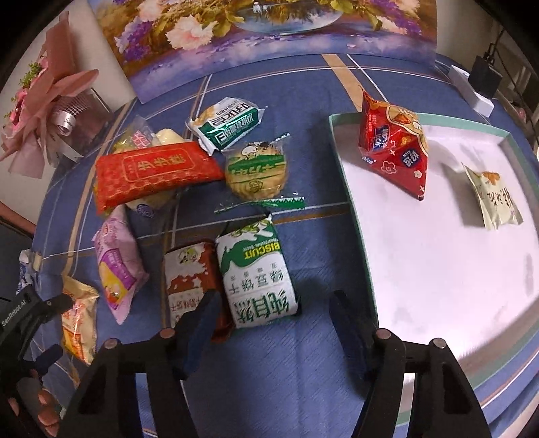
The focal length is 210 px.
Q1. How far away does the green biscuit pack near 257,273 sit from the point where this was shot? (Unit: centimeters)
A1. It's about 12.2 centimeters away.

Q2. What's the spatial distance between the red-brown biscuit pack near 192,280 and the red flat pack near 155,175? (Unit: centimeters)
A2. Somewhere around 8.4 centimeters.

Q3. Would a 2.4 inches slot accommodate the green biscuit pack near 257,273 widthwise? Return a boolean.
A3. True

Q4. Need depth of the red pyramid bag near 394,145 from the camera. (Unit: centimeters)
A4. I'd estimate 10.7 centimeters.

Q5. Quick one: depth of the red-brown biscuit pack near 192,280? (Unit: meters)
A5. About 0.128 meters from the camera.

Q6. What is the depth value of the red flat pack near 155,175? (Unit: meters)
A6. About 0.134 meters from the camera.

